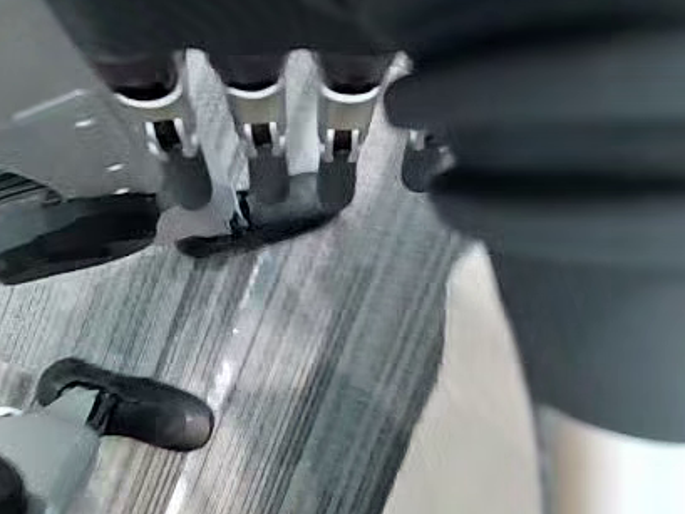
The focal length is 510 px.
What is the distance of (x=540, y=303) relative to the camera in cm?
6.7

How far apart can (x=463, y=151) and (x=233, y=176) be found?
533mm

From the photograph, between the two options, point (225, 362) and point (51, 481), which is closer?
point (51, 481)

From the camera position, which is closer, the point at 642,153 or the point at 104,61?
the point at 642,153

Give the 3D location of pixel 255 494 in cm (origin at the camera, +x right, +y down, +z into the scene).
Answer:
(-10.3, 27.9, 59.6)

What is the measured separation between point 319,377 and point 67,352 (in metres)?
0.289

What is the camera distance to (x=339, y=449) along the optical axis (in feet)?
1.982

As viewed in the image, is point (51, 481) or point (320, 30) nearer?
point (320, 30)

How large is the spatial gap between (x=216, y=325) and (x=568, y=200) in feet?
1.810

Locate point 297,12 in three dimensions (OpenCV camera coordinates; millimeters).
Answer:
(-7, -37, 76)

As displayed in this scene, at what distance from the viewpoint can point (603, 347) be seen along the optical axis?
2.52 inches

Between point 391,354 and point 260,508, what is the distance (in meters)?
0.237

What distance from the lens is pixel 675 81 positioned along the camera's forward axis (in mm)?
48

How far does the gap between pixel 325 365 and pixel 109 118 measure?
17.92 inches

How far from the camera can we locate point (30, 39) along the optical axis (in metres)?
0.130

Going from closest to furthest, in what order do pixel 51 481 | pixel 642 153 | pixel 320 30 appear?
pixel 642 153, pixel 320 30, pixel 51 481

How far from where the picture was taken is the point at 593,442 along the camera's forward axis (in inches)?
2.78

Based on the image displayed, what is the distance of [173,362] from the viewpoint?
22.53 inches

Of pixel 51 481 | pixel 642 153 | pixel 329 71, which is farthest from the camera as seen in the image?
pixel 51 481

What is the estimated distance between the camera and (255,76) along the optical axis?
0.125 meters

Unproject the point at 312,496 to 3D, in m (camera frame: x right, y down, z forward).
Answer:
(-0.037, 0.282, 0.605)

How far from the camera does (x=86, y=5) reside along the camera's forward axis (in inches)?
2.96

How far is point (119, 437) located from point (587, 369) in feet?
1.996
